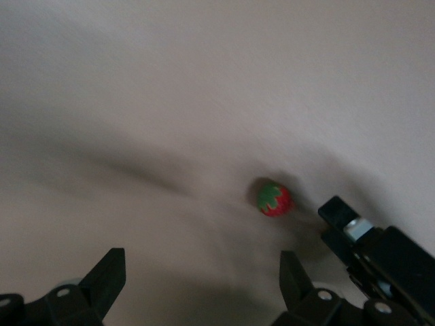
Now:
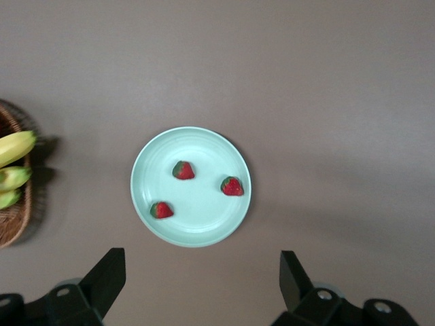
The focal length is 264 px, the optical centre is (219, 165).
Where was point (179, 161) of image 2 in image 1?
out of view
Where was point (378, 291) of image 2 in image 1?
[148, 300]
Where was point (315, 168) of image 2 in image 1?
[61, 51]
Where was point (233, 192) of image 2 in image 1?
out of view
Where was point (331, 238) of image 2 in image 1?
[78, 199]
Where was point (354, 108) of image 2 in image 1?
out of view
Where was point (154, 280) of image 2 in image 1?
out of view
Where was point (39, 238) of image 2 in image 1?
out of view
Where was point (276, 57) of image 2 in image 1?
out of view
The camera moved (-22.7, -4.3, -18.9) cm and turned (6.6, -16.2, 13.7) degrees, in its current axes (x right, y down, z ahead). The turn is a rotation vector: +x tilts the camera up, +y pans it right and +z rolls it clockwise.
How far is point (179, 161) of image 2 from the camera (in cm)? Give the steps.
Match in image 1: out of view, so can't triangulate
Depth by eye ≈ 42.6 cm
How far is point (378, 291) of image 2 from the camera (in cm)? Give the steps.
Match in image 1: (148, 300)
Lens distortion: small
Without the rotation = (148, 300) rotated by (-6.6, 16.2, -13.7) degrees = (261, 343)
Disparity in x = 261 - 378 = -117 px
Pixels from centre = 261 - 219 = 42 px
Depth = (focal length · move right - pixels from centre · move ahead) / disparity = (264 · (-22.7) - 42 · (-18.9)) / (-117) = (-5992.8 - (-793.8)) / (-117) = -5199 / (-117) = 44.4 cm
